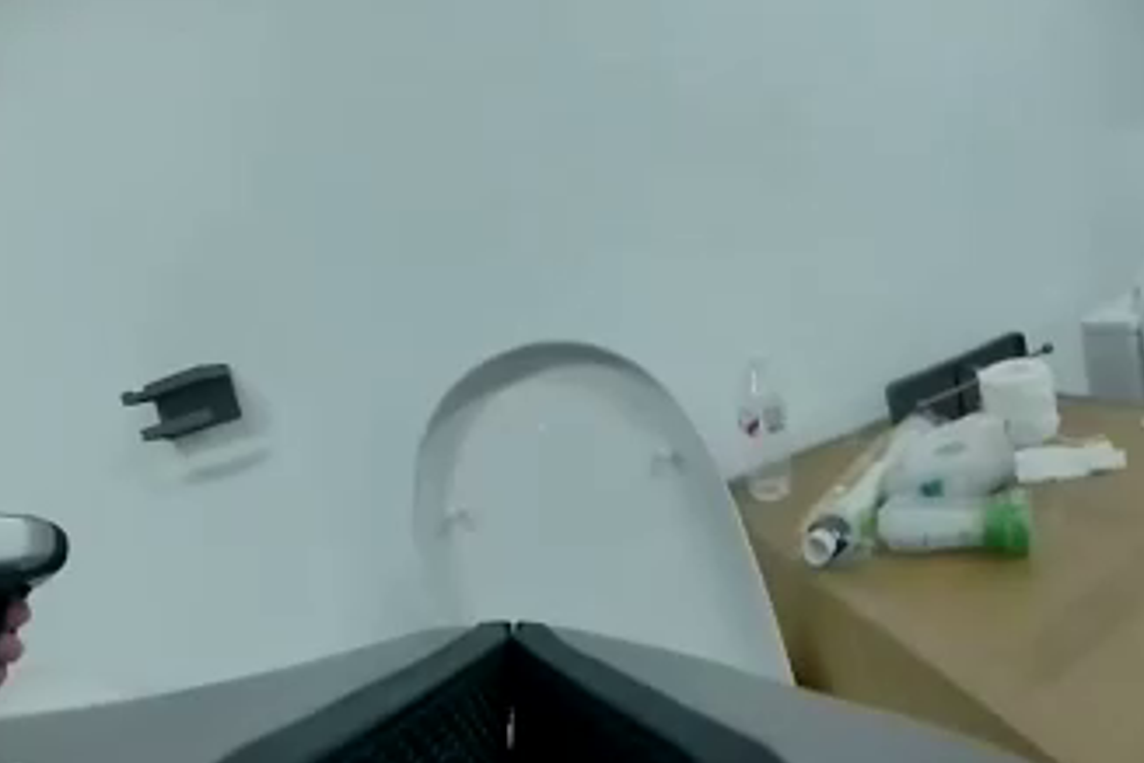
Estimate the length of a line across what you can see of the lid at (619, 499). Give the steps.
Actual size ≈ 37.2 cm
Opposite edges: (414, 463), (738, 521)
Size in the image = sqrt((738 - 414)^2 + (521 - 463)^2) = 329 px
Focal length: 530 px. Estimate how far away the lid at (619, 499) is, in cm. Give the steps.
Distance from the camera = focal length * actual size / size in the image = 530 * 37.2 / 329 = 59.9 cm
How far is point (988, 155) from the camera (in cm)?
82.1
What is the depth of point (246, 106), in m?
0.82
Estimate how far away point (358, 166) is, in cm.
82.6
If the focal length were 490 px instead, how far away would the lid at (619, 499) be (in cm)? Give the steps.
Distance from the camera = focal length * actual size / size in the image = 490 * 37.2 / 329 = 55.4 cm
